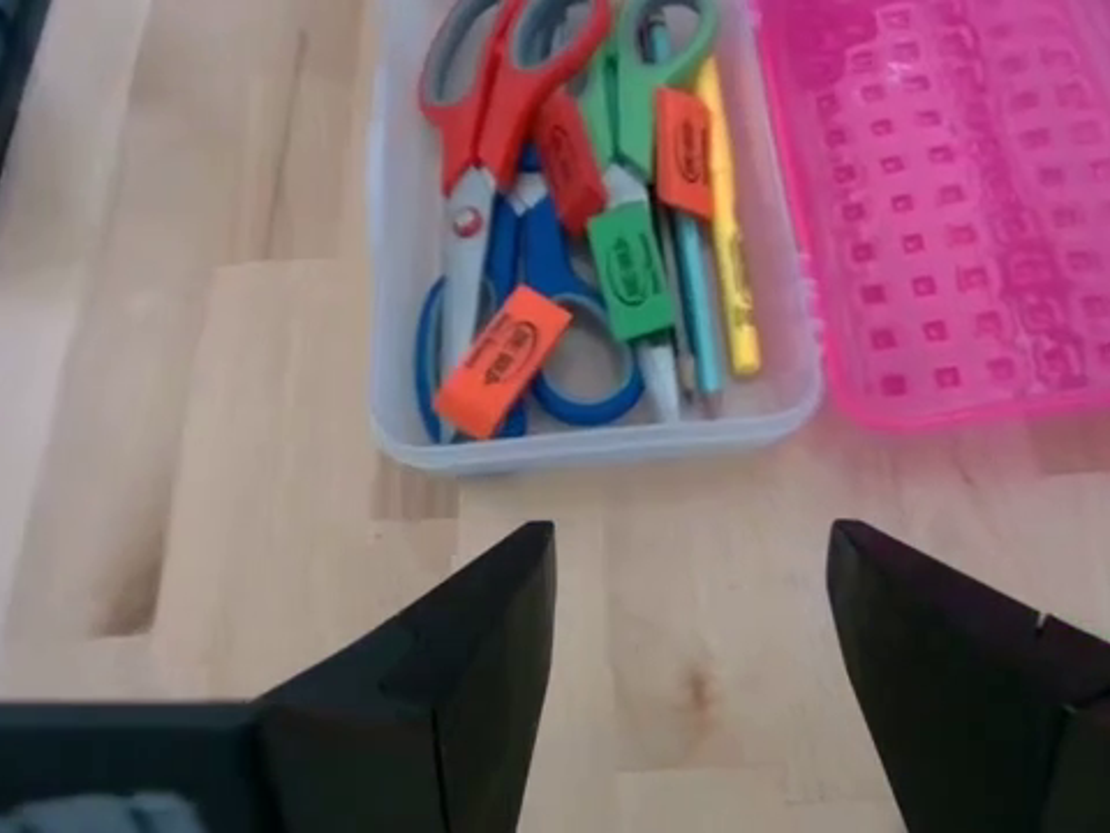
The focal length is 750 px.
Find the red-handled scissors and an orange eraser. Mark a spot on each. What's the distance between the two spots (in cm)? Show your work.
Red-handled scissors: at (484, 114), depth ≈ 27.1 cm
Orange eraser: at (484, 389), depth ≈ 22.5 cm
Gap in the image plane ≈ 10.2 cm
Depth gap = 27.1 − 22.5 = 4.6 cm
Total distance = √(gap in the image plane² + depth gap²) = √(10.2² + 4.6²) = 11.2 cm
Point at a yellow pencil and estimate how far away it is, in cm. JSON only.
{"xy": [745, 357], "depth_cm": 24.3}
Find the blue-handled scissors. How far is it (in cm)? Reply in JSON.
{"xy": [526, 244], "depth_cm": 25.7}
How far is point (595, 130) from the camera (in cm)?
26.6
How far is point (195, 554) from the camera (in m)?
0.23
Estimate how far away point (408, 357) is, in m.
0.24
